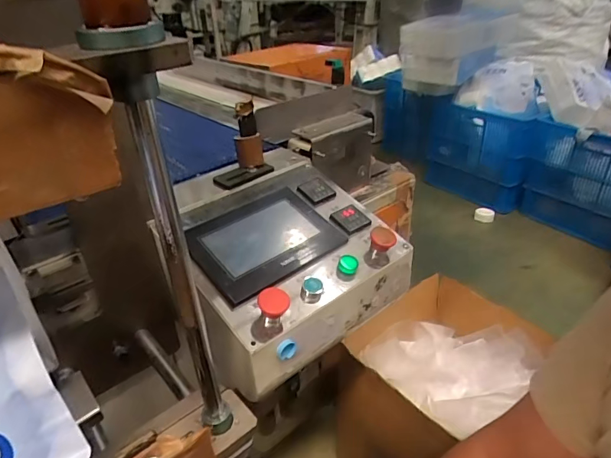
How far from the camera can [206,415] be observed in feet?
1.526

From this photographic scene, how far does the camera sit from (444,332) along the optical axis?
3.532ft

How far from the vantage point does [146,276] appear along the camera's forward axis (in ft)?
2.109

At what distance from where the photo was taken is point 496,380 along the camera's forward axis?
91.2cm

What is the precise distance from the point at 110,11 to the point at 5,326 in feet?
0.752

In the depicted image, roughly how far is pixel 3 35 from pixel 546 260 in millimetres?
2106

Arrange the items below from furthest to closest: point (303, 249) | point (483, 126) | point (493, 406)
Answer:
point (483, 126) → point (493, 406) → point (303, 249)

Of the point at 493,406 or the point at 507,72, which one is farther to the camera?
the point at 507,72

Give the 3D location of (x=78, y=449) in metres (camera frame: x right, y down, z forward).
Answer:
(-0.160, 0.155, 0.301)

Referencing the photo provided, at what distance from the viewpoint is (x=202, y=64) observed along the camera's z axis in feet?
4.364

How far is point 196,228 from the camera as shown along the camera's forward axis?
0.628 metres

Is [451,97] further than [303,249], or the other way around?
[451,97]

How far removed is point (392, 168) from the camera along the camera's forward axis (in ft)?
3.497

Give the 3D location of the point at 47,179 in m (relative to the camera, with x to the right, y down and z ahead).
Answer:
(-0.149, -0.028, 0.247)

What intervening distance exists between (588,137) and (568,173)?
0.723 feet

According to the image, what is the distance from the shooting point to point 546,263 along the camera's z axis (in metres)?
1.932

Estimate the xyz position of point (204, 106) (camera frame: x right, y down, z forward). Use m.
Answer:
(-0.264, -0.320, 1.120)

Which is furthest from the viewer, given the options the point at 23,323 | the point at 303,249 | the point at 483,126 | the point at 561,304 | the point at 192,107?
the point at 483,126

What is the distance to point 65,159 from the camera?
0.819 feet

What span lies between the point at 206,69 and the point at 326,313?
1023mm

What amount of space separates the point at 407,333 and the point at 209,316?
25.42 inches

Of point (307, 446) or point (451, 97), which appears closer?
point (307, 446)

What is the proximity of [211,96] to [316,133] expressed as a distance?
0.505 metres
